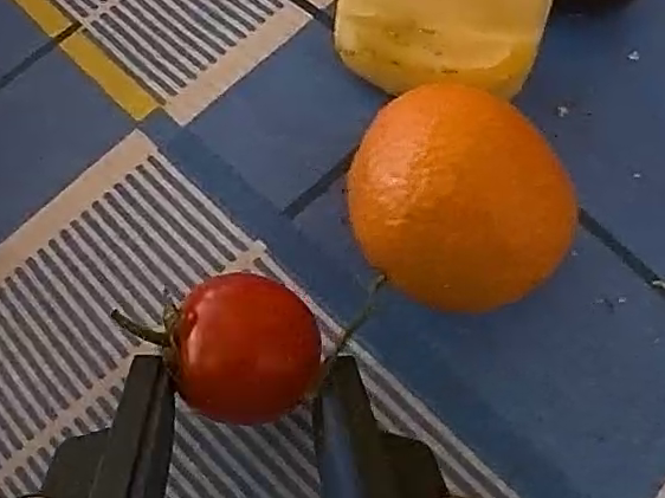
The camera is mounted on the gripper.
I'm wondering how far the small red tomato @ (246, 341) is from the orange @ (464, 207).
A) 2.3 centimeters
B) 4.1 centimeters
B
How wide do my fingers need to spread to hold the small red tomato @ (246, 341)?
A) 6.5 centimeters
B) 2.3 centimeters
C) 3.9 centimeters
B
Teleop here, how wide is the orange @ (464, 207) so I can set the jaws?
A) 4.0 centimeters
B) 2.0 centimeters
A
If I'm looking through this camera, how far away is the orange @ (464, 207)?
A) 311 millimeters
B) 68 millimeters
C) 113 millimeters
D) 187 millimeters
C
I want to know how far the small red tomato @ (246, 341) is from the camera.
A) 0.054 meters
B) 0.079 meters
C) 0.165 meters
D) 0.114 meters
D
